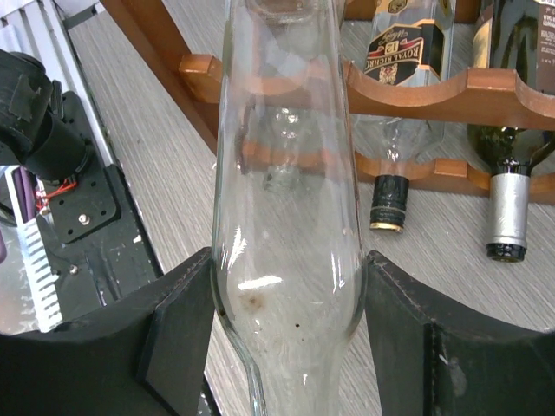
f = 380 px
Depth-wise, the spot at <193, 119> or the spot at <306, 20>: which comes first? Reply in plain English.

The spot at <306, 20> is nearer.

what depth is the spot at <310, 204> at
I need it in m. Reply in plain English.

Close to 0.135m.

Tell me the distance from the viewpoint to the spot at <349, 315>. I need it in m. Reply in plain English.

About 0.126m.

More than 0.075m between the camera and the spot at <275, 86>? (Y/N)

Y

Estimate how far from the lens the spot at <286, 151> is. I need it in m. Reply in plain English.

It's about 0.141m away.

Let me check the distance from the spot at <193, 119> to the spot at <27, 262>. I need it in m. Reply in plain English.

They're about 0.259m apart.

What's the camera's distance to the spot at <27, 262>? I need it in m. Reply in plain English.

It's 0.409m away.

